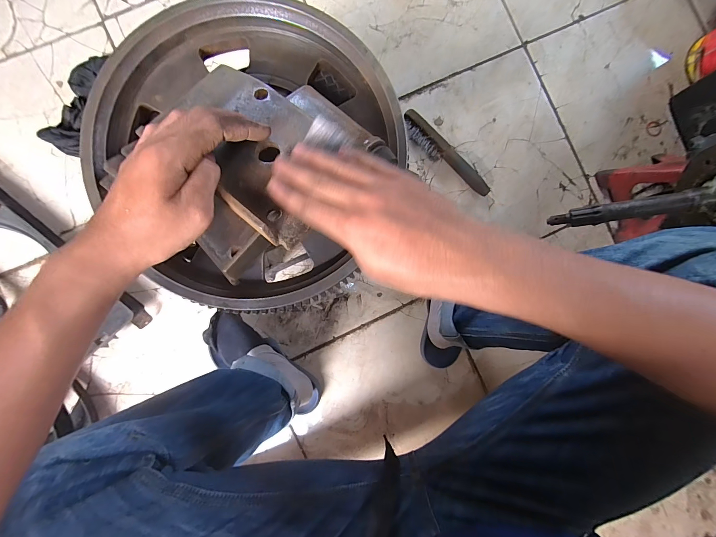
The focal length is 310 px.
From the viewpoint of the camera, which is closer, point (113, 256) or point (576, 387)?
point (113, 256)

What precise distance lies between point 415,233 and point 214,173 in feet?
0.485

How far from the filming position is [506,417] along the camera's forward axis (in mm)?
327

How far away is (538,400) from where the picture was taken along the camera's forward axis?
304 mm

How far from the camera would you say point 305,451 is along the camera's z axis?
629mm

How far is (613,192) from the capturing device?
0.643 meters

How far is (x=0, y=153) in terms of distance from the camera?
1.999 ft

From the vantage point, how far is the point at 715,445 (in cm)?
22.9

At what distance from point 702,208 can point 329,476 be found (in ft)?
1.832

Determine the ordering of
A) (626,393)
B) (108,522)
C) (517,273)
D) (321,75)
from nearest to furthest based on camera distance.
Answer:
1. (517,273)
2. (108,522)
3. (626,393)
4. (321,75)

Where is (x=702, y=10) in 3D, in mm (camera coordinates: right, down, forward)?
(736, -551, 654)

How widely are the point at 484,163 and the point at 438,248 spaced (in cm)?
56.2

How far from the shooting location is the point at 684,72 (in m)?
0.653

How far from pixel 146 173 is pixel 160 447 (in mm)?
231

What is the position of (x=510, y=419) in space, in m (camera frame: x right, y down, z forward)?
(0.161, 0.158, 0.322)

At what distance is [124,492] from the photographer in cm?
22.1

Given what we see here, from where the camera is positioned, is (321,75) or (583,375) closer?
(583,375)

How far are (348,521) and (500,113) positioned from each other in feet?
2.478

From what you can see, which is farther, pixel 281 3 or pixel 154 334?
pixel 154 334

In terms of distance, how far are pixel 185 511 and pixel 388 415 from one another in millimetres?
469

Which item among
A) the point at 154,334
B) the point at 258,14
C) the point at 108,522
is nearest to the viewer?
the point at 108,522

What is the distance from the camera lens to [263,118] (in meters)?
0.268

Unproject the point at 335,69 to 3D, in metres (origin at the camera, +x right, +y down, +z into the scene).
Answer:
(-0.024, -0.217, 0.334)
